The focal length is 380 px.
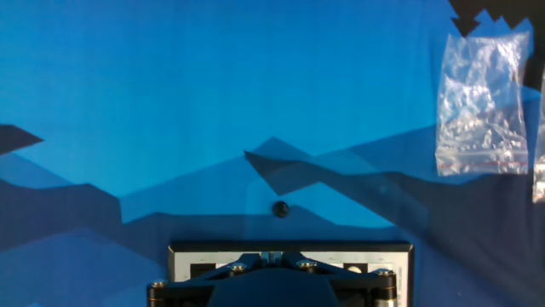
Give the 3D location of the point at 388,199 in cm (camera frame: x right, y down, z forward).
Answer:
(10.5, 3.8, 35.7)

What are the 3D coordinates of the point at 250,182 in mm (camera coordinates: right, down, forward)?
(-23, 22, 353)

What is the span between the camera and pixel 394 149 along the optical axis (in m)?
0.355

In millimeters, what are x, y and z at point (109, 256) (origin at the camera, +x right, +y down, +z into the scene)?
(-152, 89, 354)

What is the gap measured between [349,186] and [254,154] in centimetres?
9.3

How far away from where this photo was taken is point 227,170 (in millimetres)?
352

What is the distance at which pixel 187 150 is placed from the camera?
350mm

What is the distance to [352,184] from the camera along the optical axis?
35.6cm

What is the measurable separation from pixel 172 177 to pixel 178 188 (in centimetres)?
1.1

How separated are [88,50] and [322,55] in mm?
208

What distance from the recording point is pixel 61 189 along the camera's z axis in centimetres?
34.9

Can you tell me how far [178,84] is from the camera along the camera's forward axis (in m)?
0.346

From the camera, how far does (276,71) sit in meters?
0.348

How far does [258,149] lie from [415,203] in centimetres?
15.4

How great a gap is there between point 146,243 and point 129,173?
6.6 cm

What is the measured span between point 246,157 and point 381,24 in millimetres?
171

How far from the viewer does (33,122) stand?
1.131 ft

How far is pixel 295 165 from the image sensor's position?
0.353 meters
